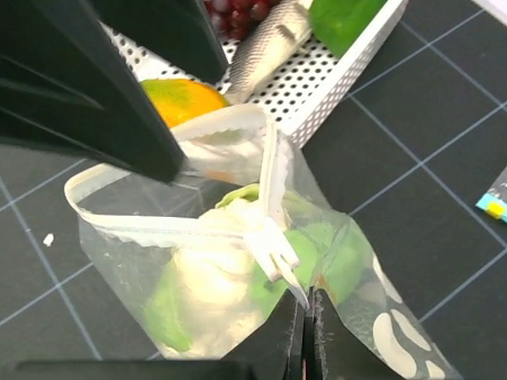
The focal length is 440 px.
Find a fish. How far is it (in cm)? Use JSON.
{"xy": [272, 48], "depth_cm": 42.0}
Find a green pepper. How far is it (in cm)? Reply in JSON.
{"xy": [351, 6], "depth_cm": 38.0}
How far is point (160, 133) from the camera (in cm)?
13.9
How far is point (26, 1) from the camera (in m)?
0.10
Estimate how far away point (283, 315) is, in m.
0.12
